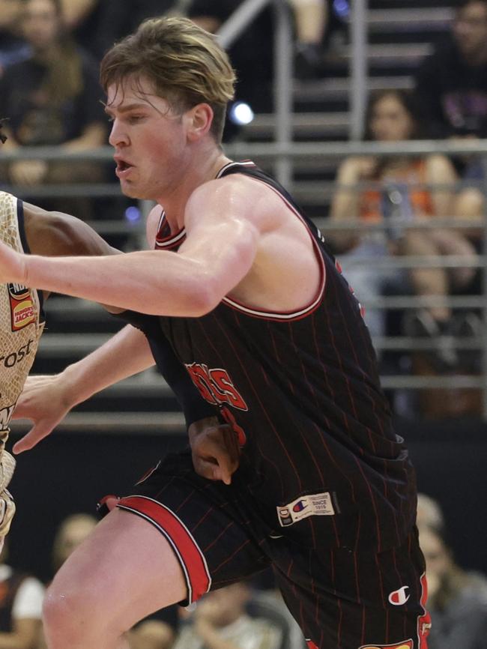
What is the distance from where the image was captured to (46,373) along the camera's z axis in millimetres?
11297

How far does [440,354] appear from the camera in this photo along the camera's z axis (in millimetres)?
10562

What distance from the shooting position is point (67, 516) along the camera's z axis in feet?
34.7

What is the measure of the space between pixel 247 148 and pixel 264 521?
4892 millimetres

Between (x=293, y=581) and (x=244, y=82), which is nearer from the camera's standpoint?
(x=293, y=581)

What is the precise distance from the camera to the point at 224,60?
5.23m

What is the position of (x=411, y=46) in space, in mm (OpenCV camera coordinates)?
(1119, -1852, 14562)

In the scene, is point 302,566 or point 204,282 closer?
point 204,282

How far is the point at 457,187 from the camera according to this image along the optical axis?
10.7 meters

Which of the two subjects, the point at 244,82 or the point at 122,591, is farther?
the point at 244,82

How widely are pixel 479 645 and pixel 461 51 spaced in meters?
4.05

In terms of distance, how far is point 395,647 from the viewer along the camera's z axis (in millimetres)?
5828

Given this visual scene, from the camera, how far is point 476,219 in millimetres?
10898

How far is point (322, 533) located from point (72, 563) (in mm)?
674

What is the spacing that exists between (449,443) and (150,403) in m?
1.59

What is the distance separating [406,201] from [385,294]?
49 cm

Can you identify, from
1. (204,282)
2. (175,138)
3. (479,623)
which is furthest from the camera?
(479,623)

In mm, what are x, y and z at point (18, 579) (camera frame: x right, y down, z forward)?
(-1046, 1185, 10164)

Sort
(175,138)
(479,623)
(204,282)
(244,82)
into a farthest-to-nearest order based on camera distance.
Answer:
(244,82), (479,623), (175,138), (204,282)

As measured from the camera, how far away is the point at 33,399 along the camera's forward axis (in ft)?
19.5

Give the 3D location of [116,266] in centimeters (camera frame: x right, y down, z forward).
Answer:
(-24, -11, 414)

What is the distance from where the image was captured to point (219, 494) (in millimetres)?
5719

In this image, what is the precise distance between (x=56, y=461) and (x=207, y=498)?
501 cm
